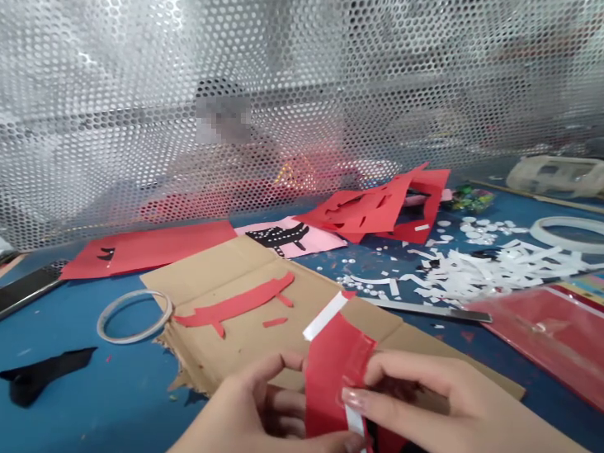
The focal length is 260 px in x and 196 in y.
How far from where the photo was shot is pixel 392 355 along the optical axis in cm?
15.4

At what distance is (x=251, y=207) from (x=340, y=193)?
0.612ft

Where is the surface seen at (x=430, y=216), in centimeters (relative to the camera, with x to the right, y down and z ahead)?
(18.5, -1.9, 41.9)

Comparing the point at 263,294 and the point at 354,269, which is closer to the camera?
the point at 263,294

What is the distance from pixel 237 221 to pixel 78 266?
0.289 m

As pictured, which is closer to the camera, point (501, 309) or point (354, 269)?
point (501, 309)

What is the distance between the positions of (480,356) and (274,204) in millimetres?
437

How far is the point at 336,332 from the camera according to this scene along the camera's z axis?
160 mm

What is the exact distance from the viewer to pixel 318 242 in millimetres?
421

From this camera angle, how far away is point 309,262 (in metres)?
0.374

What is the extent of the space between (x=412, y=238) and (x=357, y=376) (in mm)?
308

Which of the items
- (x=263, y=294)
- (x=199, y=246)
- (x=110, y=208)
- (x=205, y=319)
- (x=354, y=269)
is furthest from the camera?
(x=110, y=208)

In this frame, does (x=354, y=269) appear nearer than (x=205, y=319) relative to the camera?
No

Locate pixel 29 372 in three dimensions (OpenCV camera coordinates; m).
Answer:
(-0.266, 0.189, 0.208)

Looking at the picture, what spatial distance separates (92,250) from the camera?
420mm

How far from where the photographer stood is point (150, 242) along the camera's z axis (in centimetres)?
44.3

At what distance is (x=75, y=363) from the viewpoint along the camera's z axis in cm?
22.1

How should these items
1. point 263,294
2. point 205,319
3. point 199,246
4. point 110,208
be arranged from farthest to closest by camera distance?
point 110,208 → point 199,246 → point 263,294 → point 205,319

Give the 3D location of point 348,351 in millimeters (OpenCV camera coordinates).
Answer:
(27, 99, 156)

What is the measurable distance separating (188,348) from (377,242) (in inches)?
12.58

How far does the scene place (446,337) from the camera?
257mm

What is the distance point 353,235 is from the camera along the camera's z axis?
41.2 cm

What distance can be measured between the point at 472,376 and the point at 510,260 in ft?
0.916
